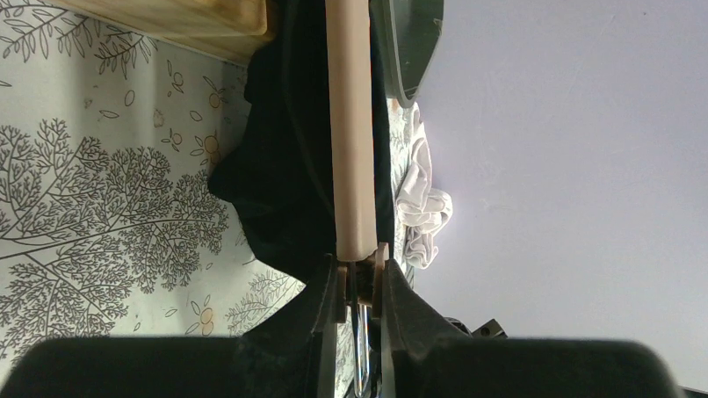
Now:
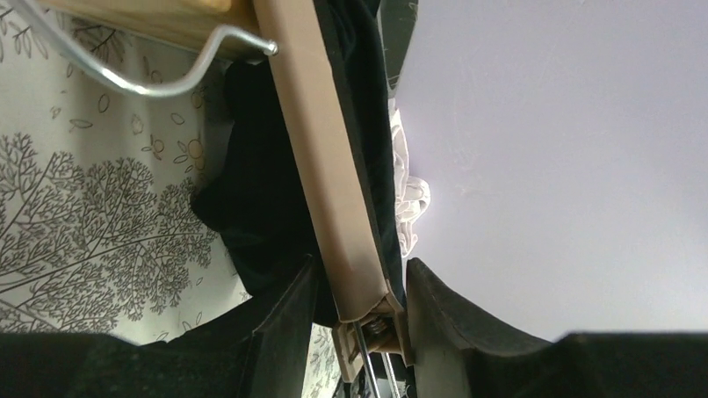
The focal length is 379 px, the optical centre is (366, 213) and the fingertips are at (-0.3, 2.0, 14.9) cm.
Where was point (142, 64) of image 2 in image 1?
[166, 66]
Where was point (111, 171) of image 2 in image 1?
[133, 157]
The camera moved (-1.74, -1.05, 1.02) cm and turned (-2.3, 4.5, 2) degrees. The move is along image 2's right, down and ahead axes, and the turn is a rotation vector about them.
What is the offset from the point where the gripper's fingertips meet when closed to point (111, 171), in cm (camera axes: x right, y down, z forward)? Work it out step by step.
Same point in image 1: (133, 157)
Lens distortion: small
Without the rotation = (133, 157) rotated by (2.3, -4.5, -2) degrees = (86, 147)
Parallax in x = 86 - 111 = -25 px
Pixels from centre = 86 - 366 = -280 px
Depth = (focal length × move right - pixels from centre × move ahead) / parallax = (379 × (-1.74) - (-280) × 1.02) / (-25) = (-659.46 - (-285.6)) / (-25) = -373.86 / (-25) = 15.0 cm
Right of the camera = (x - centre x) × depth / focal length = (111 - 366) × 15.0 / 379 = -10.1 cm
Down from the camera = (y - centre y) × depth / focal length = (171 - 213) × 15.0 / 379 = -1.7 cm
Offset = (right, down, depth) - fingertips = (-10.1, -1.7, 15.0) - (-0.3, 2.0, 14.9) = (-9.8, -3.7, 0.1) cm
Would closing now pinch that exact spot? no
